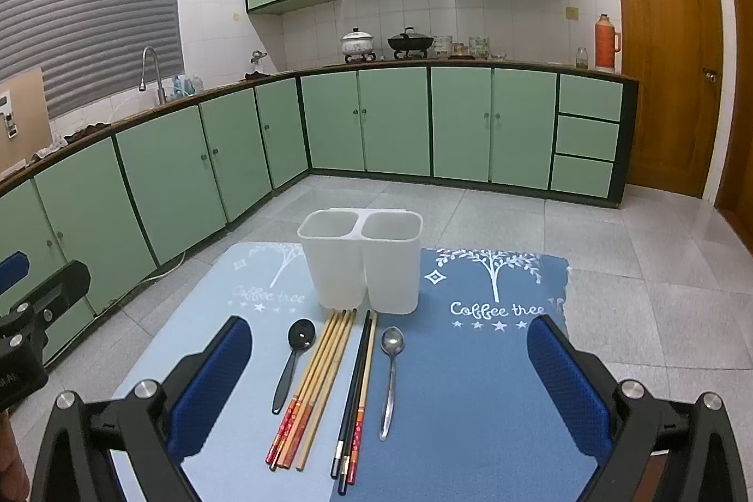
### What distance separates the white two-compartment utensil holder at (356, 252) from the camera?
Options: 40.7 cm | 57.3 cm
40.7 cm

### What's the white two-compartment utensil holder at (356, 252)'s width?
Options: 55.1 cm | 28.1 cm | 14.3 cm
14.3 cm

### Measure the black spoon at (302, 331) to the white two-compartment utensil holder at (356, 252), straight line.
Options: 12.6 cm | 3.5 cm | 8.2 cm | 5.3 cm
12.6 cm

